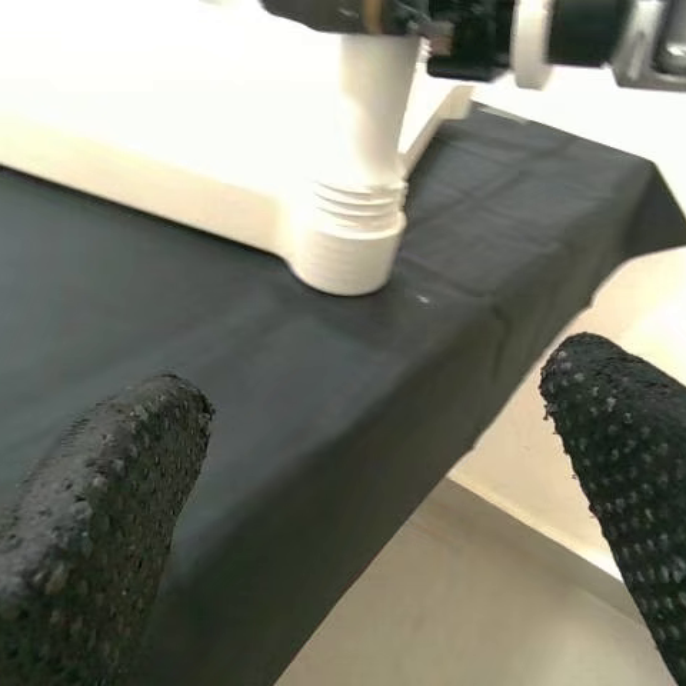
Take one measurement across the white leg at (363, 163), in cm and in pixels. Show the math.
Actual size: about 4.5 cm
Endpoints: (322, 152), (405, 174)
Apparent size = sqrt((405 - 322)^2 + (174 - 152)^2) = 86 px
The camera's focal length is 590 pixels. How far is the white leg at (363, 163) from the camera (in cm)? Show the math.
Distance from the camera = focal length * actual size / apparent size = 590 * 4.5 / 86 = 30.9 cm
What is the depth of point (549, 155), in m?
0.595
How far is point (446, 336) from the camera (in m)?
0.328
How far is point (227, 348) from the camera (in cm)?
29.8
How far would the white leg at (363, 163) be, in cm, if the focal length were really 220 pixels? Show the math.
Distance from the camera = focal length * actual size / apparent size = 220 * 4.5 / 86 = 11.5 cm
